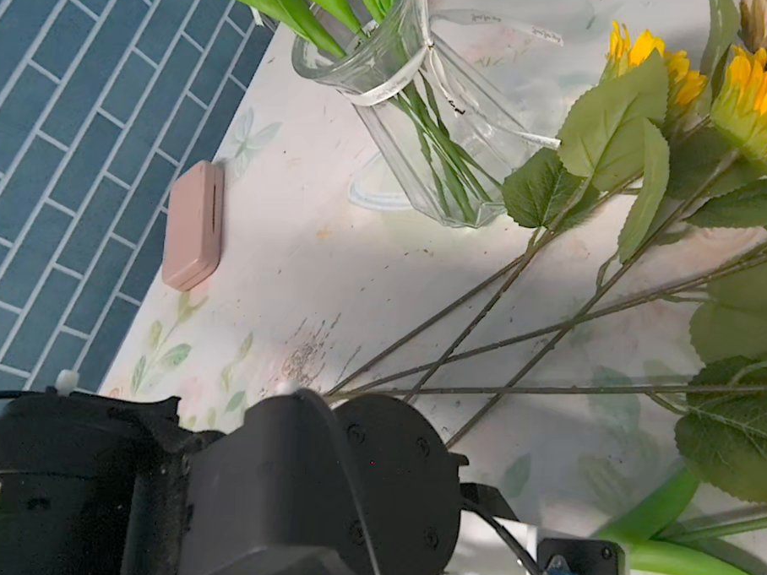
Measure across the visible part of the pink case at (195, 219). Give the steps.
True size ≈ 15.8 cm
Edge pixels: (188, 289), (202, 162)
Size in the image = √((202 - 188)² + (289 - 162)²) = 128 px
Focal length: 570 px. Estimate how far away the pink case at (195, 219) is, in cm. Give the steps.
Distance from the camera = focal length × true size / size in the image = 570 × 15.8 / 128 = 70.4 cm
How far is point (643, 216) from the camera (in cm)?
36.8
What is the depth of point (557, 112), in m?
0.486
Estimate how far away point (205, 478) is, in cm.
17.5
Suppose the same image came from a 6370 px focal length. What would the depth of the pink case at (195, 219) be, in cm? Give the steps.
Distance from the camera = focal length × true size / size in the image = 6370 × 15.8 / 128 = 786.3 cm
